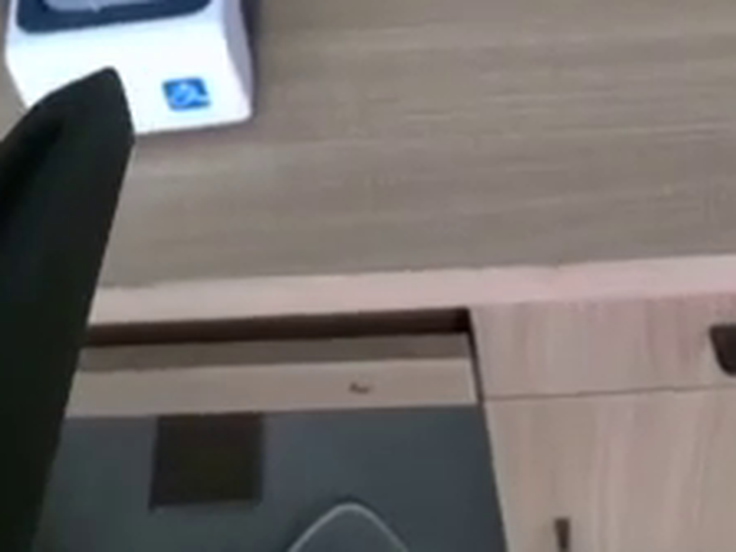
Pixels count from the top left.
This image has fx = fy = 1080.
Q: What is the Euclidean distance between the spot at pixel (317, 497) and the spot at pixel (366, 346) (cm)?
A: 66.8cm
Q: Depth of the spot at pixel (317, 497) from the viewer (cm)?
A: 116.6cm
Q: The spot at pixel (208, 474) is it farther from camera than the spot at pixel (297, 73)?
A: yes
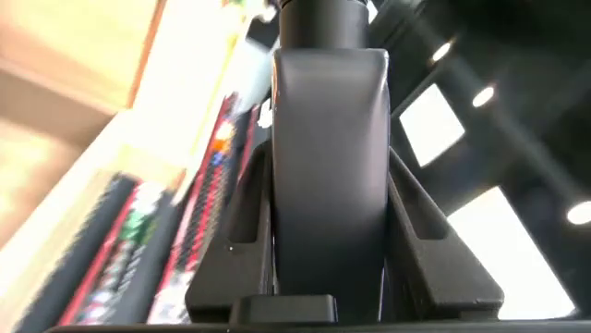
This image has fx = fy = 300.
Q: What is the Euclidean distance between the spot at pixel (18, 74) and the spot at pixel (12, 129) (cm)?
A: 12.7cm
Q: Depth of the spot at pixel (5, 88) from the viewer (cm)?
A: 59.7cm
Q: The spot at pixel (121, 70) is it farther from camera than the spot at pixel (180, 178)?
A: no
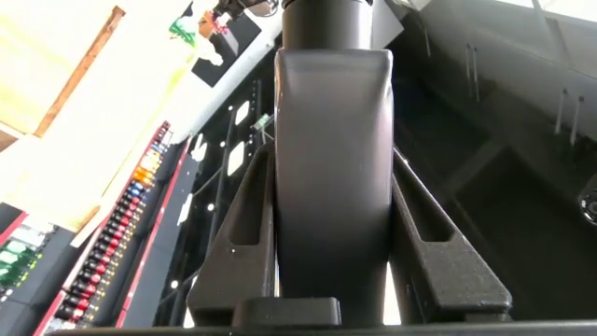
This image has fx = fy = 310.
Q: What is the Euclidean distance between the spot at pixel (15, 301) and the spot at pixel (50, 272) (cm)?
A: 24.6cm
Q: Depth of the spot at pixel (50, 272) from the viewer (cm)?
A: 212.7cm
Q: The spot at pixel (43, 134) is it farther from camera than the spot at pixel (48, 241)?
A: no
